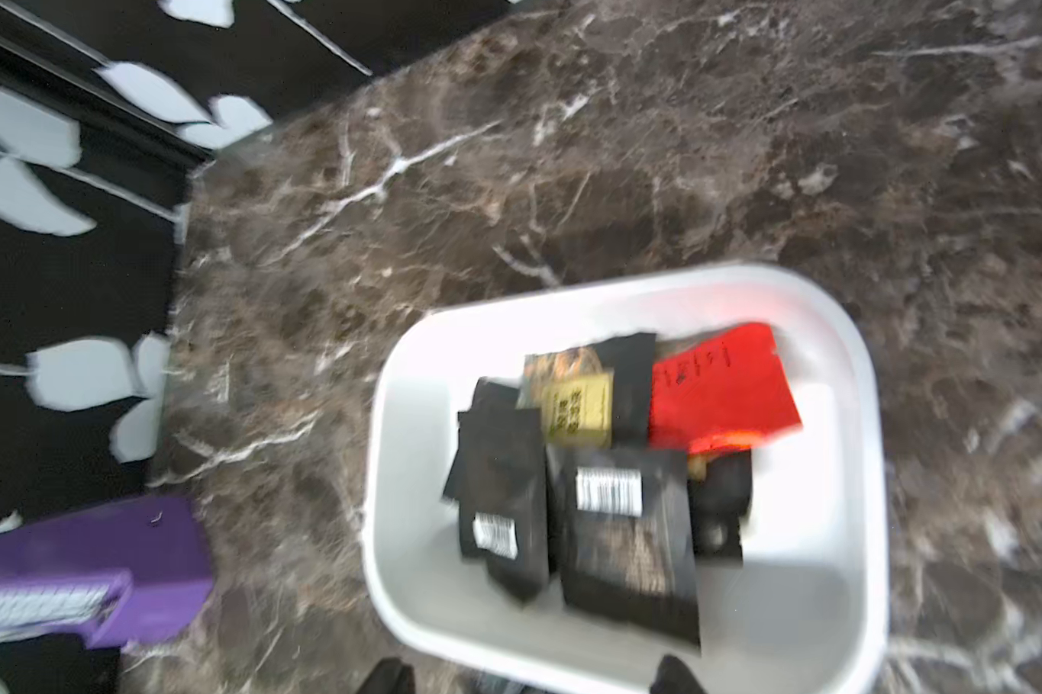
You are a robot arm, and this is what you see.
(1) Which way, up or down in the image, would the black barcoded tea bag at (618,492) have to slide to end up at the orange-red sachet at (721,387)?
Solution: Up.
(2) is the orange-red sachet at (721,387) less than 10 centimeters across
Yes or no?
Solution: Yes.
(3) Which way must the orange-red sachet at (721,387) move to be centred horizontally in the photo, right or left?
Solution: Left.
